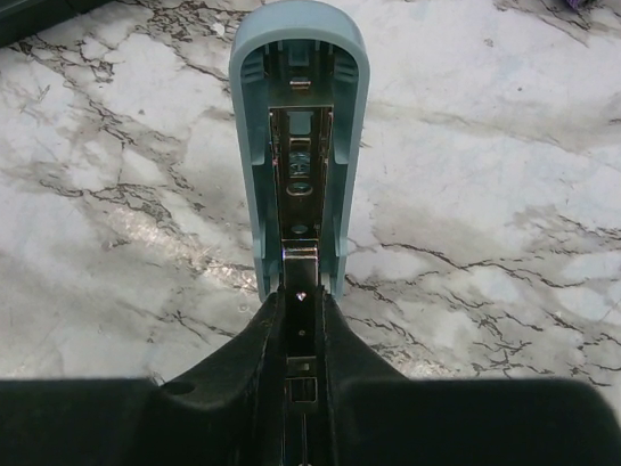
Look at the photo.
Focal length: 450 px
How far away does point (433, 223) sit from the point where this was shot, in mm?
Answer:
191 millimeters
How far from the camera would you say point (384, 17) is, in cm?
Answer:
21.9 centimeters
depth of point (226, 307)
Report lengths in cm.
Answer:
18.5 centimeters
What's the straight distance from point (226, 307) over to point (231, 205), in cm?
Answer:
4.4 centimeters
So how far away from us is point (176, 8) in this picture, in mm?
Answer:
224 millimeters
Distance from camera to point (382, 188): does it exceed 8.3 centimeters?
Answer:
yes
